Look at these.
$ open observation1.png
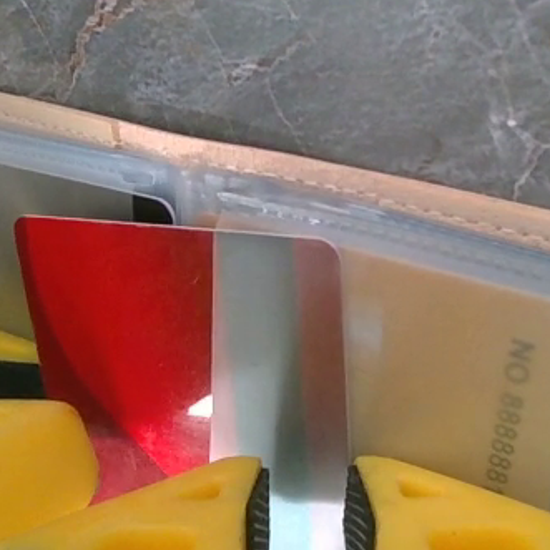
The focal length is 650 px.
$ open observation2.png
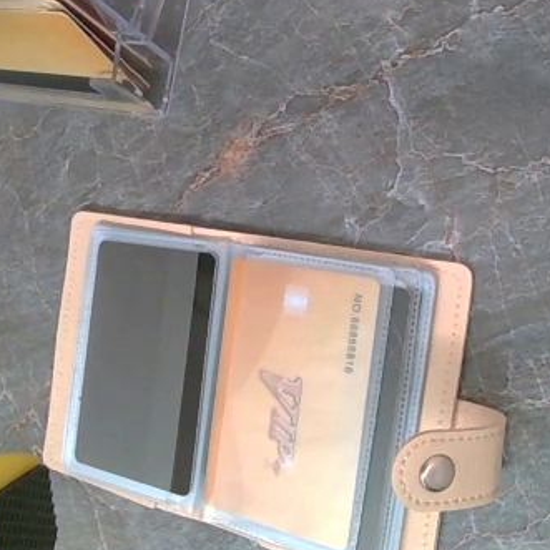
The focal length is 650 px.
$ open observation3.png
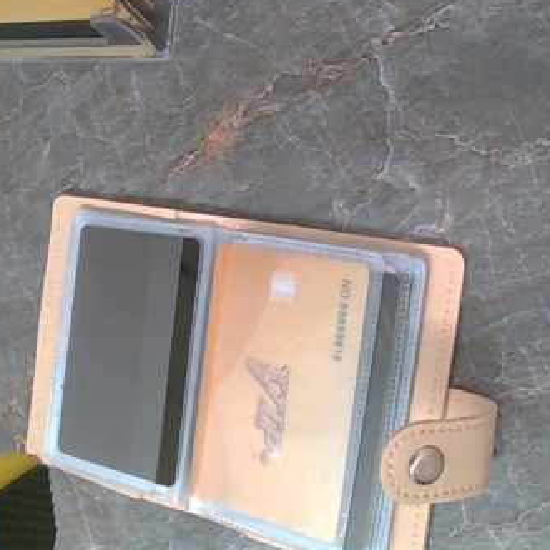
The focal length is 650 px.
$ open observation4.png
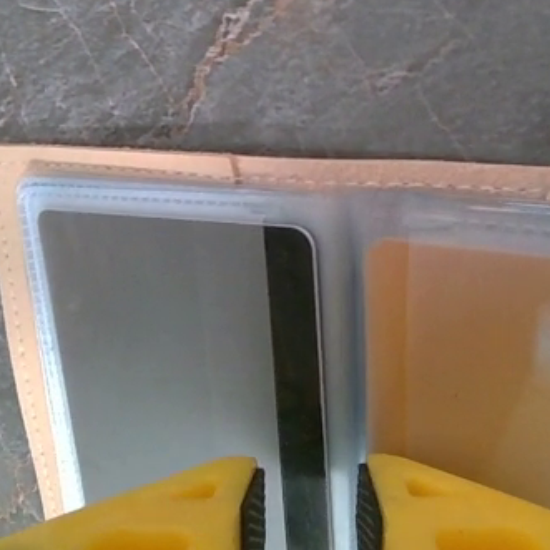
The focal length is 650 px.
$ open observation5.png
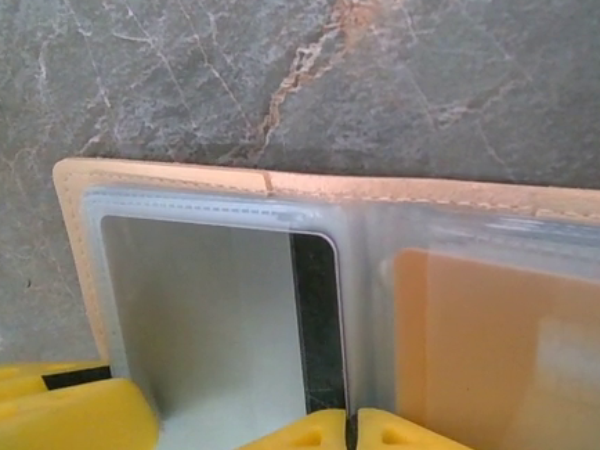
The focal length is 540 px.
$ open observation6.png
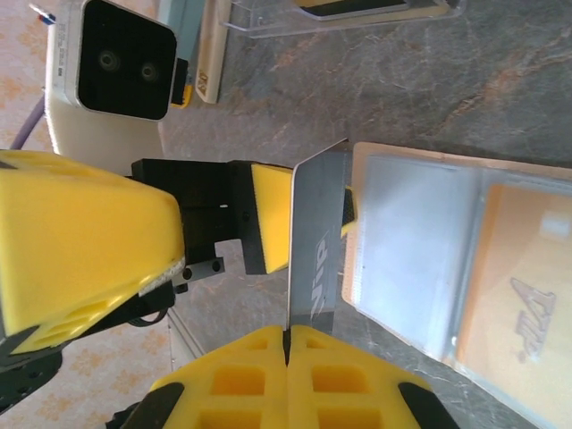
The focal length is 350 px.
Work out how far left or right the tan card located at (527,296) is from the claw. Right by 9.2 cm.
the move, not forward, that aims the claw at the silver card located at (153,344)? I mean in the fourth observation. Left by 2.7 cm, up by 0.7 cm.
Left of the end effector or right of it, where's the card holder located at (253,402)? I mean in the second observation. Left.
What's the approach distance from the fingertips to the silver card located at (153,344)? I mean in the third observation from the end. 2.4 cm.
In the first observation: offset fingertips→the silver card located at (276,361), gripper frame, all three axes Left by 0.5 cm, up by 1.6 cm, forward by 0.8 cm.
